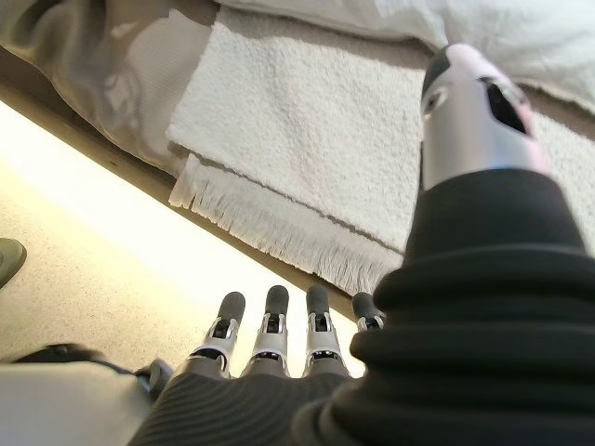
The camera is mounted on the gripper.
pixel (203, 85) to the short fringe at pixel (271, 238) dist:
181 mm
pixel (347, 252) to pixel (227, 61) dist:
240 mm
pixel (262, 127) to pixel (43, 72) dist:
273 mm
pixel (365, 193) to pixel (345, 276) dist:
90 mm
